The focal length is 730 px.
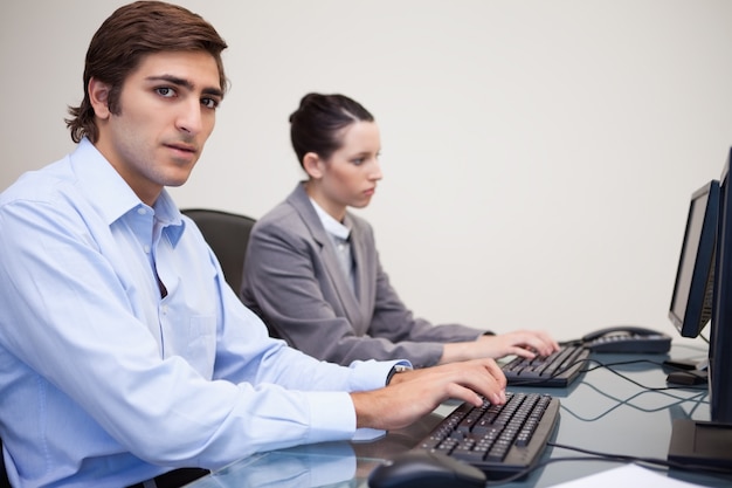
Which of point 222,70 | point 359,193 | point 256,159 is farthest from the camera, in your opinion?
point 256,159

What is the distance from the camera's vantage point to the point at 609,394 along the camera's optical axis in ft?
4.53

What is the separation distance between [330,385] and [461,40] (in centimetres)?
196

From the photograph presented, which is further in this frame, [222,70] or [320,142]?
[320,142]

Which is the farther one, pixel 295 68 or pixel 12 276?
pixel 295 68

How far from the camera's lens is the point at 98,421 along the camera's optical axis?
1.03 m

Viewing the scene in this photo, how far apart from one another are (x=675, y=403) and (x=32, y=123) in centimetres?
235

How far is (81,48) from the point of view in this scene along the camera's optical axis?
270cm

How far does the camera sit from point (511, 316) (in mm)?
2992

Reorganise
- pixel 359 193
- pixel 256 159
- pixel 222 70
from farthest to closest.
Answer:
pixel 256 159 → pixel 359 193 → pixel 222 70

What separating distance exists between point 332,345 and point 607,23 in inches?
72.8

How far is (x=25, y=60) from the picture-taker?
8.72 ft

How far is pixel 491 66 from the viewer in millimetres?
2932

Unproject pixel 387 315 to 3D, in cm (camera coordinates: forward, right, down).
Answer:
(238, 7, 23)

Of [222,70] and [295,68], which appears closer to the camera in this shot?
[222,70]

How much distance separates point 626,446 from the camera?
3.29 ft

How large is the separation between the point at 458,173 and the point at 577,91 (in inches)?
22.4

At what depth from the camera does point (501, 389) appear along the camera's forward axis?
1143mm

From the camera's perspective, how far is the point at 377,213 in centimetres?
295

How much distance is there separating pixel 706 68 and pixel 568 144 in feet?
1.98

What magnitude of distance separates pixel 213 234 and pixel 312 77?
41.5 inches

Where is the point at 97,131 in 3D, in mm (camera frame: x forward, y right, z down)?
(1327, -486, -203)

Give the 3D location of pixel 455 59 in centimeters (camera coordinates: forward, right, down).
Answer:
(293, 36, -74)
